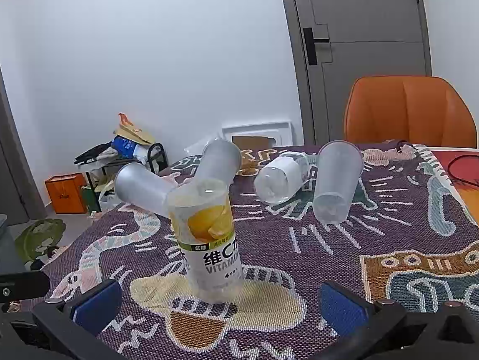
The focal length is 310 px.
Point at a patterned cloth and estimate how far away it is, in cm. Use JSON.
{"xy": [408, 243], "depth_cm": 34.2}
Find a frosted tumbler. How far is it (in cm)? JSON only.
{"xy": [281, 177], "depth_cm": 49.6}
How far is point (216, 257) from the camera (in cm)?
30.4
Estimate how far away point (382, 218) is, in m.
0.411
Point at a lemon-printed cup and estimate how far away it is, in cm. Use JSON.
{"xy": [200, 209], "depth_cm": 28.0}
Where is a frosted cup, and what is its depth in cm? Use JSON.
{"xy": [339, 158], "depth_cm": 47.0}
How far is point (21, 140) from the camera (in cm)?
238.3
